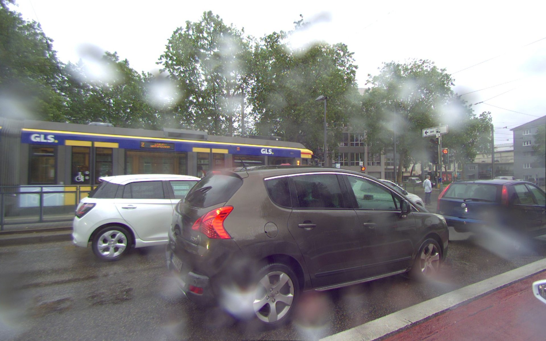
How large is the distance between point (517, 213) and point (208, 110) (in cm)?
2985

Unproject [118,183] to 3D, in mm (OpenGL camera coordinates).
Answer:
(-2890, -201, -5156)

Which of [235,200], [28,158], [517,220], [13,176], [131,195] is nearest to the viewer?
[235,200]

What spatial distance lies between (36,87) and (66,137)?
24112 millimetres

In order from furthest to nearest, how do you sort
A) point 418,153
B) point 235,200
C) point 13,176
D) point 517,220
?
point 418,153 > point 13,176 > point 517,220 > point 235,200

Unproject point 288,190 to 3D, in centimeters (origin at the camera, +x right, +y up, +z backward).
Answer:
(14, -18, -291)

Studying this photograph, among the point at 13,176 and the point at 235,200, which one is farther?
the point at 13,176

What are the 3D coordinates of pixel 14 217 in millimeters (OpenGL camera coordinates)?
(-7336, -1208, -7883)

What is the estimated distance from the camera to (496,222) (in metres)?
5.69

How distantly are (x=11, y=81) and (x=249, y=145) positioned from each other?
26006 millimetres

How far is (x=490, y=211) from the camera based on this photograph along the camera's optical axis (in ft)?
19.1

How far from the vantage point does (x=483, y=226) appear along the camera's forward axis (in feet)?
19.3

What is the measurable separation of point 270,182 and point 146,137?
919cm

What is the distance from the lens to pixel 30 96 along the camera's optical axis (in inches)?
974

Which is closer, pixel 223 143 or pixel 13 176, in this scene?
pixel 13 176

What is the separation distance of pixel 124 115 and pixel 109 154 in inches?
1578

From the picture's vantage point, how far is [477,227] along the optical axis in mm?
5899

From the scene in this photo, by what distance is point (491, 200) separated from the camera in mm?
5856

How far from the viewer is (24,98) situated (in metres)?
24.1

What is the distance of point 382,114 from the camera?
146 feet

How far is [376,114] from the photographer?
44.8 metres

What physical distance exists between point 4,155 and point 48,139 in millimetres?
1210
